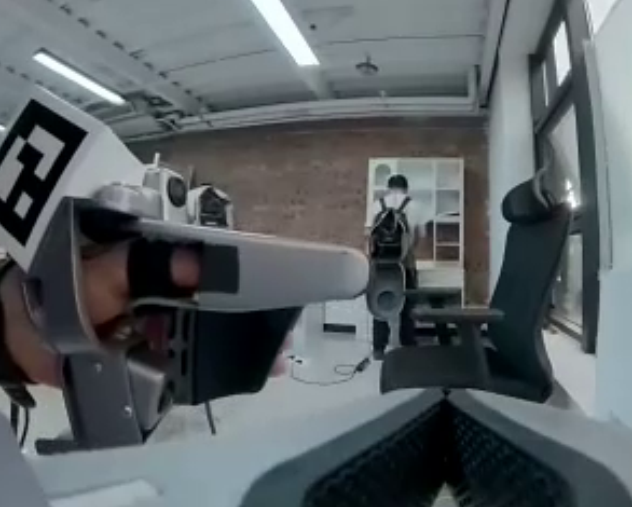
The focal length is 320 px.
> The surface at x=275, y=225 and the surface at x=376, y=76: which is further from the camera?
the surface at x=275, y=225
> Where along the depth axis is the surface at x=482, y=16, counting from the camera in cm?
202 cm
> The surface at x=510, y=257 or the surface at x=385, y=266, which one's closer?
the surface at x=510, y=257
> Tell me the distance between the camera and the surface at x=328, y=165. In cm, please.
385 cm
> need distance the surface at x=376, y=76 to the surface at x=328, y=165
In cm, please.
115 cm
> Estimate depth: the surface at x=499, y=145. In cm, please.
238 cm
> Calculate the distance from the surface at x=499, y=145 to the surface at x=385, y=266. In cm, please.
145 cm
